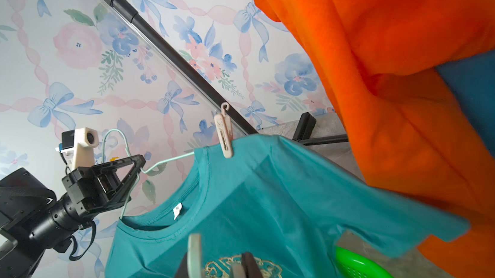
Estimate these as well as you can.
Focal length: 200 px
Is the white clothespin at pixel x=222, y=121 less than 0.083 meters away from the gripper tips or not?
Nope

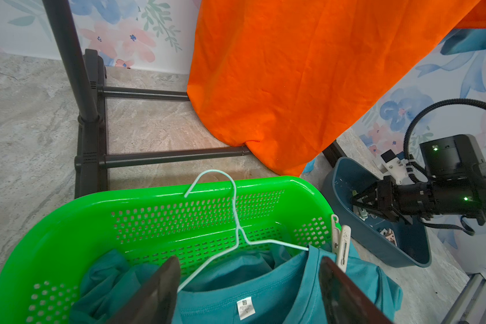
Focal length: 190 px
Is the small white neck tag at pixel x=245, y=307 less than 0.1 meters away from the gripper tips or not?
Nope

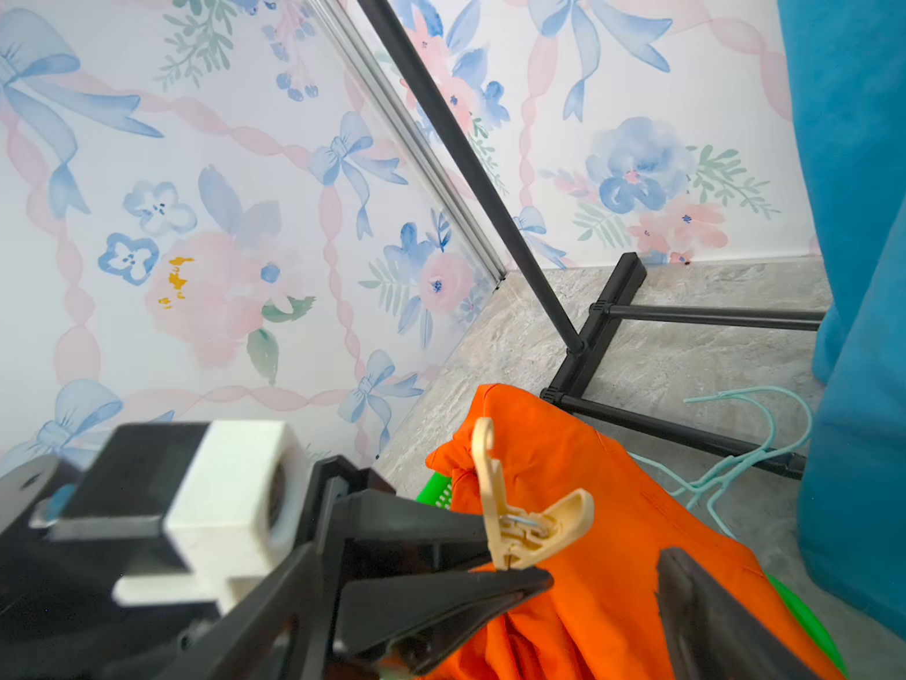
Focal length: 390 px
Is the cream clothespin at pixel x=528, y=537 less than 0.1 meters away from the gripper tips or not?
Yep

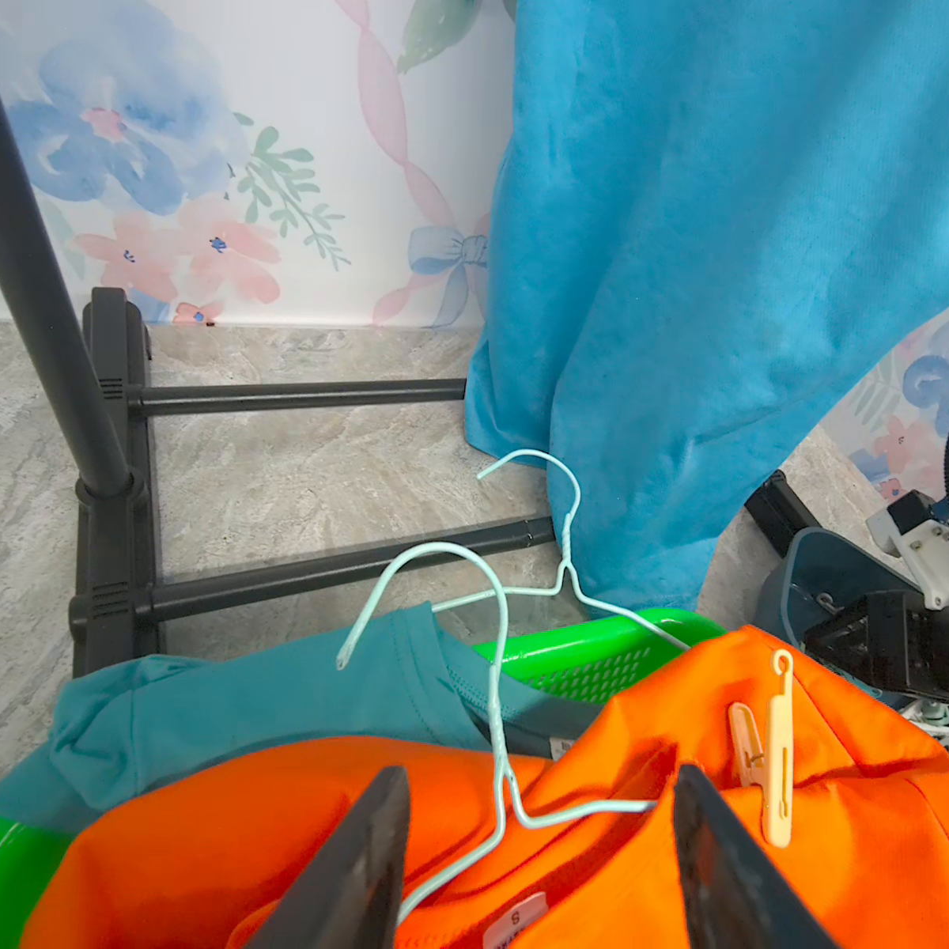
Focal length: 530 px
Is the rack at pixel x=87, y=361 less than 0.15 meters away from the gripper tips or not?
Nope

